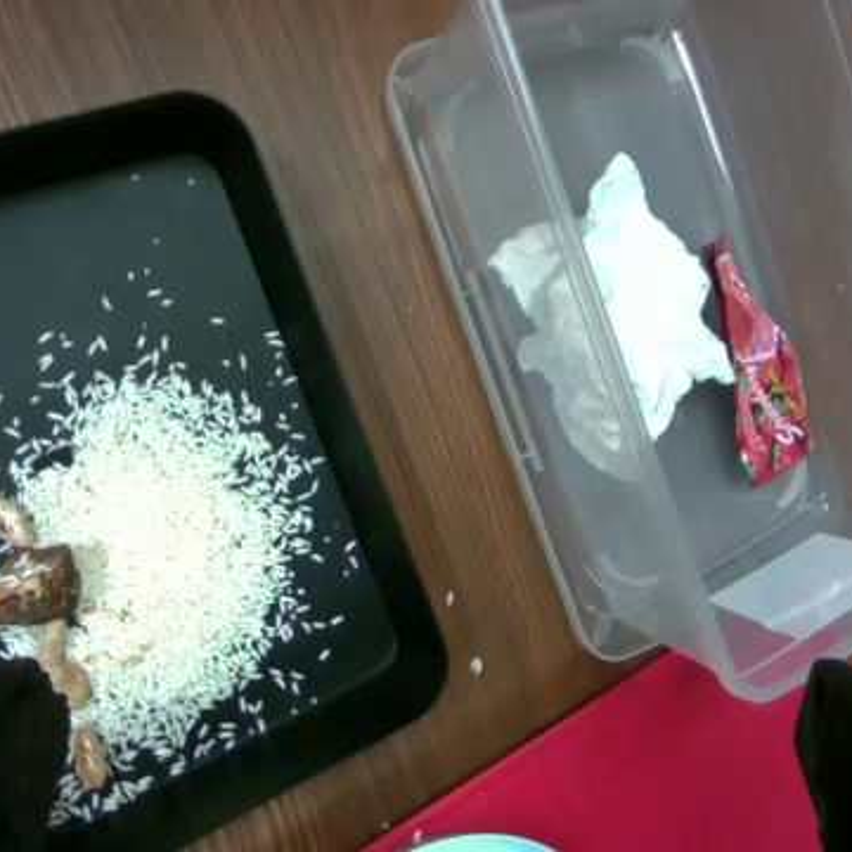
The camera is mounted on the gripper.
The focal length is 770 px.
Q: In the gripper frame, what's the up/down move from the current aim to the black tray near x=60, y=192?
Options: 2.1 cm down | 2.1 cm up
A: 2.1 cm up
Q: Which side would I find the black tray on relative to my fingers, left or right?
Options: right | left
A: left
Q: Along the direction of approach, how far does the black tray lie ahead of the tips?
Options: 11.9 cm | 25.4 cm
A: 25.4 cm
